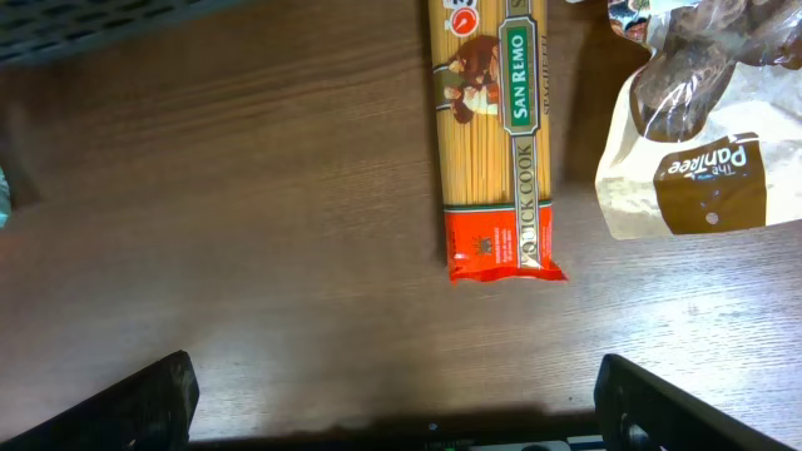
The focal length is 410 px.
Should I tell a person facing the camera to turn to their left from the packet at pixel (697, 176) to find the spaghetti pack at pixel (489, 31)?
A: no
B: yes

A: no

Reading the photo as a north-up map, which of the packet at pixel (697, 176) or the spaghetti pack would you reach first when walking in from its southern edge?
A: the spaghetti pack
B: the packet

B: the packet

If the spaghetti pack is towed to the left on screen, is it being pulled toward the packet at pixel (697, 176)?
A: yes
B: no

B: no

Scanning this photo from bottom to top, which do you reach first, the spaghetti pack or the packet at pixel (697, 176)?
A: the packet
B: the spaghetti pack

A: the packet

